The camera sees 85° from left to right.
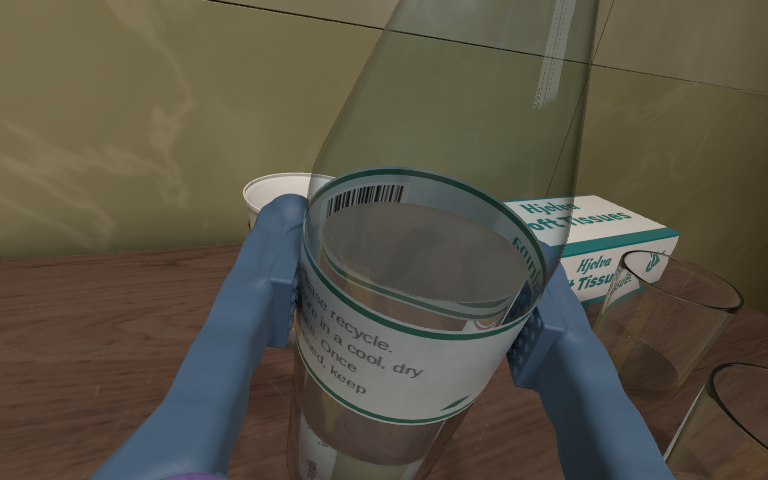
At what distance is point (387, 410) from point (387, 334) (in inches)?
1.13

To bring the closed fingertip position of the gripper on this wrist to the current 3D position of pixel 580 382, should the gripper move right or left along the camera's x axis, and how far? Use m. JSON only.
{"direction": "right", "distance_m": 0.035}

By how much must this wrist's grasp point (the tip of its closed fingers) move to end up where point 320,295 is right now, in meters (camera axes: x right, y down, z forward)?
(-0.022, 0.006, -0.041)

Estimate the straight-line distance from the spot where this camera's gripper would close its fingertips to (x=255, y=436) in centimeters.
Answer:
17.5

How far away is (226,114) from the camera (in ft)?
1.305

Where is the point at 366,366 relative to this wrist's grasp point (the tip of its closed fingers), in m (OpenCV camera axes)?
(-0.012, 0.023, -0.039)

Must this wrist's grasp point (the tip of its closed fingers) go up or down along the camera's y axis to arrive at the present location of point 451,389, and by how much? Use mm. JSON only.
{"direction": "down", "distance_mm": 30}

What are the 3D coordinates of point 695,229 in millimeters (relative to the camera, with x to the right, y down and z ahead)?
(661, -22, 893)

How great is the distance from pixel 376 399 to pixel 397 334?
2.6 cm

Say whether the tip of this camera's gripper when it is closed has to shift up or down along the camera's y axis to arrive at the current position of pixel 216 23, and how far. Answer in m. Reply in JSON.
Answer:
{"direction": "up", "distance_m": 0.192}

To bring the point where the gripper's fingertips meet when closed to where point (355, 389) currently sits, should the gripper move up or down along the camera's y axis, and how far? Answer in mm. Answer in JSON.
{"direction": "down", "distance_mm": 31}

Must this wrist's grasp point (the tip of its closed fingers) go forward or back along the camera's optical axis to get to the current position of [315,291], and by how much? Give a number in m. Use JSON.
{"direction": "back", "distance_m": 0.039}

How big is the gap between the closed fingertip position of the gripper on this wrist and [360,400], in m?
0.047

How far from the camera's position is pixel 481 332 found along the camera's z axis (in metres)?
0.086

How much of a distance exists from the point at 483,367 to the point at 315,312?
1.65 inches

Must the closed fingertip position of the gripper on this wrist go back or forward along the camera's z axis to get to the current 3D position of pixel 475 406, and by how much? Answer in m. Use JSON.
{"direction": "forward", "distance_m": 0.155}

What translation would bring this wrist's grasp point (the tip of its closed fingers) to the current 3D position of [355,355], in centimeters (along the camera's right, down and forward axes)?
(-1.4, 2.0, -4.0)

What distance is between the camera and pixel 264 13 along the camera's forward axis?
0.372 m

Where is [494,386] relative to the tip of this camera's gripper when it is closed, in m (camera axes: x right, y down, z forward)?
(0.074, 0.102, 0.175)

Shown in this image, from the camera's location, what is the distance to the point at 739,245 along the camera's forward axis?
1.025 m
